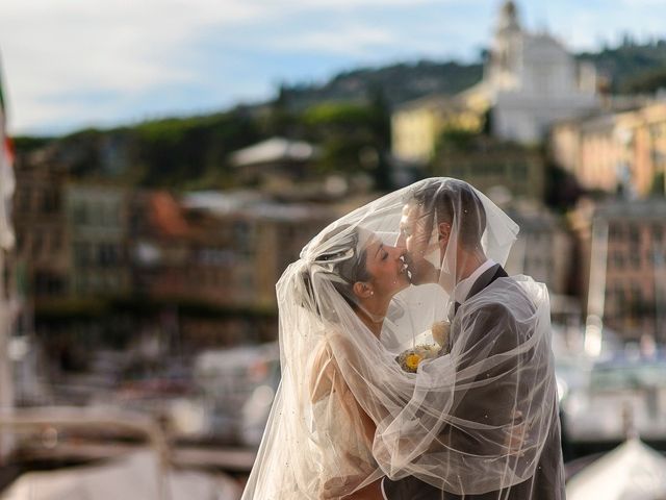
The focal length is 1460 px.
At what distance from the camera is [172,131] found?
7519cm

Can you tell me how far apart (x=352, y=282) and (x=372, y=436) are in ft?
0.80

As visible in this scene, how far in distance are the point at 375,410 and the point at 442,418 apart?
0.12 m

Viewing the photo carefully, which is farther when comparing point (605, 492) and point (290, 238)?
point (290, 238)

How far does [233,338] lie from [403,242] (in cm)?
5422

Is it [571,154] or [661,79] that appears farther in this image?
[571,154]

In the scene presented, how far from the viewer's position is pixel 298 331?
2359 millimetres

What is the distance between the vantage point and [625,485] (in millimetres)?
4922

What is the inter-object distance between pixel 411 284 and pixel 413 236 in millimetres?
83

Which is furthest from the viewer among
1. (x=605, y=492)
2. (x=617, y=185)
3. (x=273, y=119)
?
(x=273, y=119)

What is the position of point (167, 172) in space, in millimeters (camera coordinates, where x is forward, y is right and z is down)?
(72938, -8301, -3877)

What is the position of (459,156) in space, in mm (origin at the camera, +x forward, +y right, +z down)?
(69938, 6063, -4466)

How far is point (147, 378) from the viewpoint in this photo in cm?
4691

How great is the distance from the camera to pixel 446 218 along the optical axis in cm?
220

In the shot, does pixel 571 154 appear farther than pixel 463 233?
Yes

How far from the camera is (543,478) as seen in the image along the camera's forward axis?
219 cm

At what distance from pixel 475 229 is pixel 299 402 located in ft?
1.32

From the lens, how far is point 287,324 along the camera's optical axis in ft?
7.82

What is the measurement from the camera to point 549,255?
60.0 metres

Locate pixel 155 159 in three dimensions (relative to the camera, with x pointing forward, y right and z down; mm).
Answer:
(72938, -8873, -4502)

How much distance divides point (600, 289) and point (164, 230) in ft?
57.8

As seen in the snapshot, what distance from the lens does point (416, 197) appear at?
224 centimetres

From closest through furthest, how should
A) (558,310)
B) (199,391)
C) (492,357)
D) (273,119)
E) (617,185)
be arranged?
(492,357), (199,391), (558,310), (617,185), (273,119)
